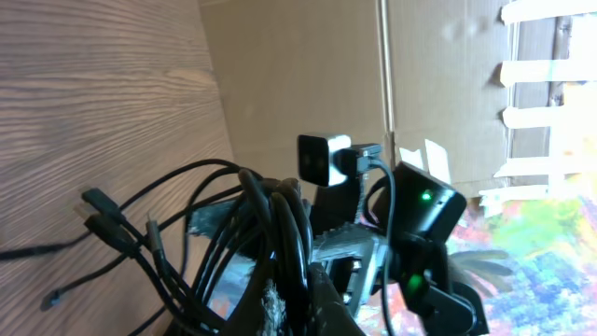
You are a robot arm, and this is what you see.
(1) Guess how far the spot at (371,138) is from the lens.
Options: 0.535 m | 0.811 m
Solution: 0.811 m
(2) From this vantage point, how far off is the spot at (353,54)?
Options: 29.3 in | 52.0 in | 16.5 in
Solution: 29.3 in
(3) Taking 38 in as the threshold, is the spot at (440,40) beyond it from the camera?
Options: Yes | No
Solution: No
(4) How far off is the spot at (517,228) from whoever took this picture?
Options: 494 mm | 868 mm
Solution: 868 mm
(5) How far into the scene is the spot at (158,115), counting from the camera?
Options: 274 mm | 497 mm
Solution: 497 mm
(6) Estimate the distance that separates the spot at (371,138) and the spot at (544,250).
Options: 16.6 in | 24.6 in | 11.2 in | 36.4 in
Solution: 24.6 in
